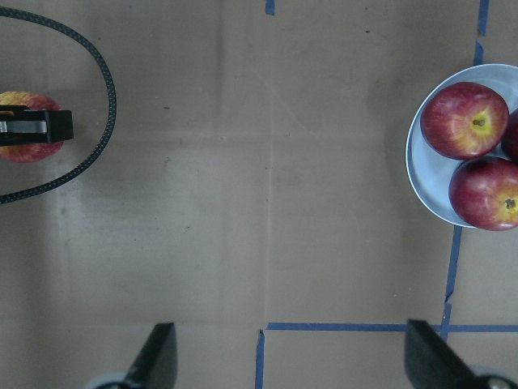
Report the distance the apple at (464, 119) lies ahead of the fingertips along the gripper's heading.
(1) 8.6 inches (2) 20.0 inches (3) 13.1 inches (4) 30.5 inches
1

how to center the jaws on the apple at (464, 119)? left or right, up or down, how much
(1) 7.2 inches left; 4.3 inches up (2) 7.2 inches right; 4.3 inches down (3) 7.2 inches right; 4.3 inches up (4) 7.2 inches left; 4.3 inches down
3

